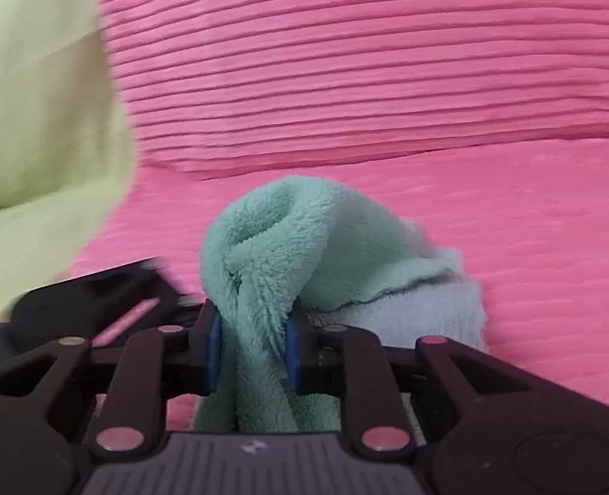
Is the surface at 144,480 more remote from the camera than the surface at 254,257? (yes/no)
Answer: no
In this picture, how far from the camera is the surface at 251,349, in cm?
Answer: ~11.8 centimeters
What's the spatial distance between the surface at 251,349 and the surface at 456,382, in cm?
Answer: ~5.9 centimeters
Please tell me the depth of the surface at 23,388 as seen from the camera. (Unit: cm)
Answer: ~7.0 centimeters
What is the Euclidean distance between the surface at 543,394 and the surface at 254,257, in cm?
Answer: ~8.2 centimeters
